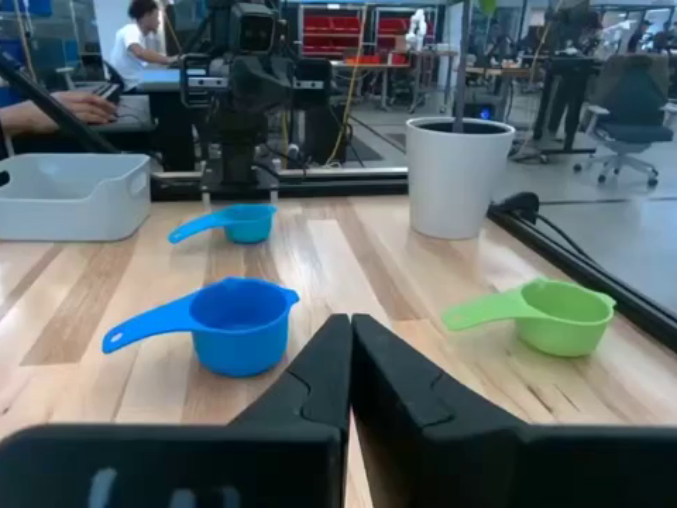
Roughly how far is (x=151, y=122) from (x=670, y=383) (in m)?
1.012

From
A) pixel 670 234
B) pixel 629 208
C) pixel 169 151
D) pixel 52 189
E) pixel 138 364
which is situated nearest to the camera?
pixel 138 364

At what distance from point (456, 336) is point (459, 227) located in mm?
228

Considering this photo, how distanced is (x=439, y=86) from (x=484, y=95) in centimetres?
67.2

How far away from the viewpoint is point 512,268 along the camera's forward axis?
0.540 metres

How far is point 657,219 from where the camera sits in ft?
11.367

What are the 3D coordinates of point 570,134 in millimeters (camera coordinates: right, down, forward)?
(2171, -1120, 4422)

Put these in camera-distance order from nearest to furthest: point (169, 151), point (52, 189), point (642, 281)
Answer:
point (52, 189)
point (169, 151)
point (642, 281)

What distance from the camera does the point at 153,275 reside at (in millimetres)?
485

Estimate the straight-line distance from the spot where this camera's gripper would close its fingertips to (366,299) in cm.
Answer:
35.3

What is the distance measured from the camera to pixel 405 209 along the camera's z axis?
2.344 ft

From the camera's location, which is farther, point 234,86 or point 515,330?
point 234,86

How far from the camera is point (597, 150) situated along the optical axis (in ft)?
14.293

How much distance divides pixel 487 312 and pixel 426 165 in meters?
0.252

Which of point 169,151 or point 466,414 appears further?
point 169,151

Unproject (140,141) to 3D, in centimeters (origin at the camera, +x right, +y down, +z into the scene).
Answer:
(-44.3, -25.0, 98.9)

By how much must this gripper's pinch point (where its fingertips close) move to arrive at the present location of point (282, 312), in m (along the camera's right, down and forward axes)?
(-0.046, 0.024, 0.231)

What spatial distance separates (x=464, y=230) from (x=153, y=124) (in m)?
0.740

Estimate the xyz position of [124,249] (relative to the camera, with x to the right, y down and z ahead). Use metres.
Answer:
(-0.262, -0.006, 0.541)

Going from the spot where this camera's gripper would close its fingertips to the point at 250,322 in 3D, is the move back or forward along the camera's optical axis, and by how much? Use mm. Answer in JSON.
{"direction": "forward", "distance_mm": 265}

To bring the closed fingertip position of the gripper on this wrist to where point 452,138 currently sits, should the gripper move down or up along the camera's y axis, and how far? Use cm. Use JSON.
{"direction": "up", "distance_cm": 15.4}

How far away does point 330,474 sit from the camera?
3.5cm

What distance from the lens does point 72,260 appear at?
1.661 feet

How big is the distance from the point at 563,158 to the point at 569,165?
0.480 feet

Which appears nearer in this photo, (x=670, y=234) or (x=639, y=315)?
(x=639, y=315)

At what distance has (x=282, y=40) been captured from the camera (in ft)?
1.849

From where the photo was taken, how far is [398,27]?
4.976m
